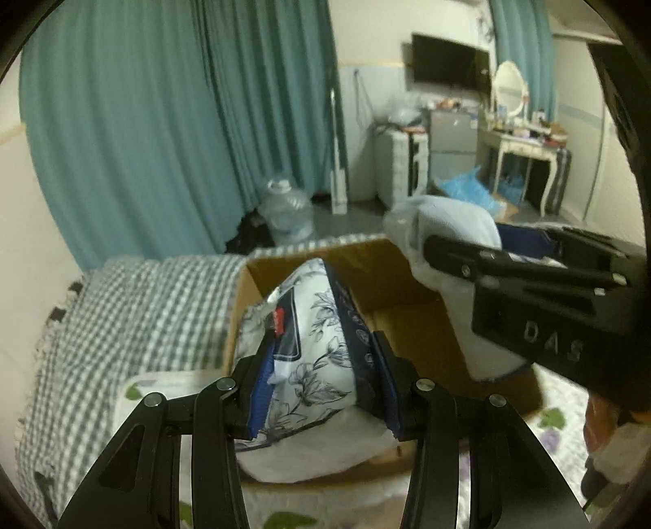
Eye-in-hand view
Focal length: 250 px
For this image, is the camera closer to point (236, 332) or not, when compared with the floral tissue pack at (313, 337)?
No.

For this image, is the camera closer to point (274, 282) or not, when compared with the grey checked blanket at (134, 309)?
Yes.

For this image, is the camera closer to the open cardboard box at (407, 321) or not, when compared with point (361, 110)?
Yes.

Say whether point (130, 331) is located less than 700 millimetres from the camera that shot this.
Yes.

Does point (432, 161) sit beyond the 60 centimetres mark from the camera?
Yes.

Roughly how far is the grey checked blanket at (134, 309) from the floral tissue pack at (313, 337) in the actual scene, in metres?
0.418 metres.

